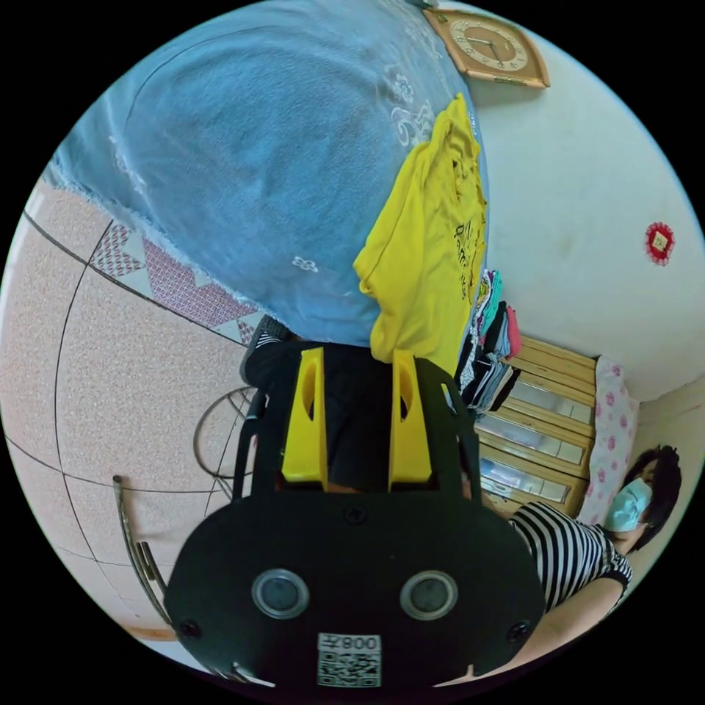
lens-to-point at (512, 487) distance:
1.9 meters.
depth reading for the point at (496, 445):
2.3 meters.
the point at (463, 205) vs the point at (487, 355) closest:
The point at (463, 205).
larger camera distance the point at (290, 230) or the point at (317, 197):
The point at (290, 230).
